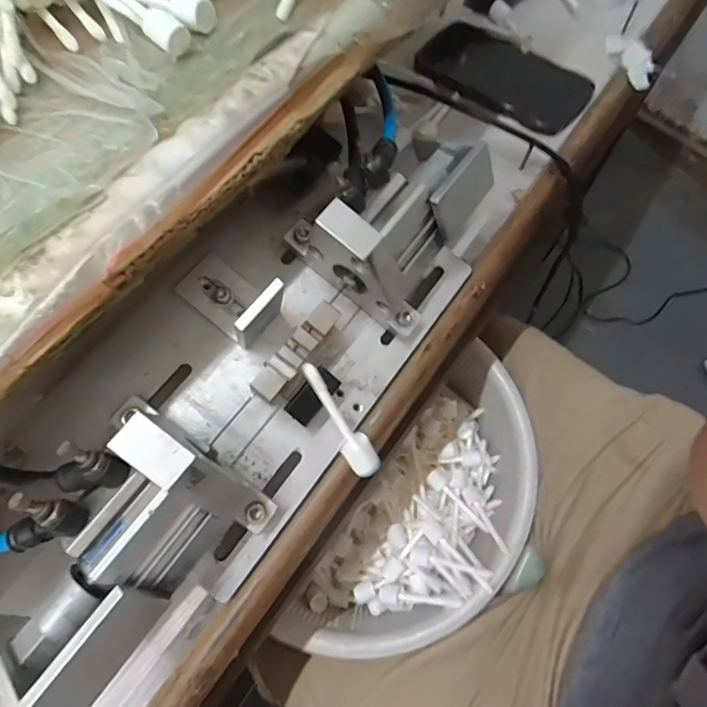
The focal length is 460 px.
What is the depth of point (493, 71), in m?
0.450
